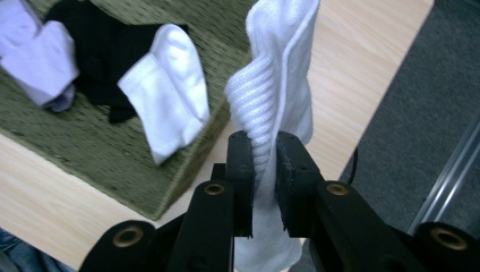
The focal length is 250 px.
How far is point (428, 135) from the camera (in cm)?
96.4
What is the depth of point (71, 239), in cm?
35.0
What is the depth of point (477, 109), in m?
0.960
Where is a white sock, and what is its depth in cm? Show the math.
Pixel: (162, 85)
Endpoints: (134, 107), (202, 75)
Size in pixels = √((202 − 134)² + (107 − 75)²) = 75 px
Actual size ≈ 10.0 cm
Distance from the camera = focal length × actual size ÷ size in pixels = 250 × 10.0 ÷ 75 = 33.3 cm
